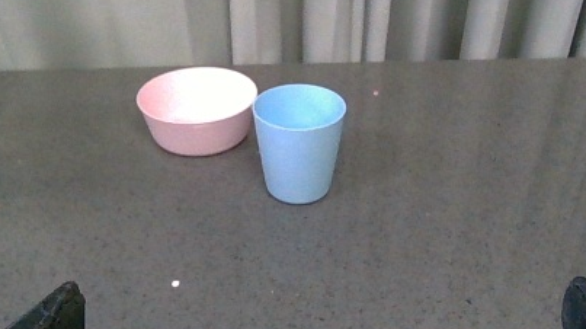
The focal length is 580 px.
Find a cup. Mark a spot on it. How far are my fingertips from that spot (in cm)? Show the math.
Where the fingertips would meet: pixel (319, 295), depth: about 10.0 cm
Cup: pixel (297, 115), depth: about 50.9 cm
Forward = object depth - fingertip depth = 50.9 - 10.0 = 40.9 cm
Right of the fingertips: about 1.3 cm
Down from the fingertips: about -6.6 cm
Total distance = sqrt(forward^2 + right^2 + down^2) = sqrt(40.9^2 + 1.3^2 + (-6.6)^2) = 41.4 cm
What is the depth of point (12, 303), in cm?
40.6
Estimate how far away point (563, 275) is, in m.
0.421
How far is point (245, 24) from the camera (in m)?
0.705
